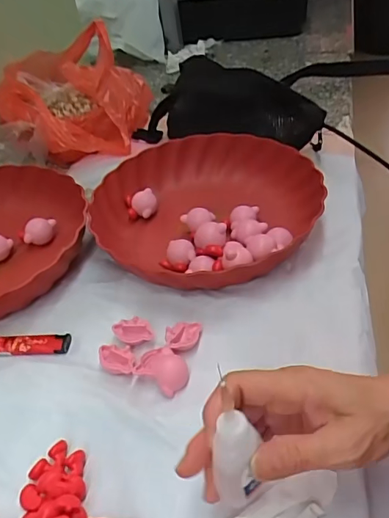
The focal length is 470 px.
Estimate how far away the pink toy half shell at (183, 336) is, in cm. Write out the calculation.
Edges: (165, 335), (201, 335)
Real span ≈ 3.1 cm
Span in the image = 201 - 165 = 36 px
Depth = focal length × real span / span in the image = 470 × 3.1 / 36 = 40.5 cm
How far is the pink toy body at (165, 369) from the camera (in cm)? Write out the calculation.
Edges: (143, 354), (186, 385)
Real span ≈ 4.3 cm
Span in the image = √((186 - 143)² + (385 - 354)²) = 53 px
Depth = focal length × real span / span in the image = 470 × 4.3 / 53 = 38.1 cm
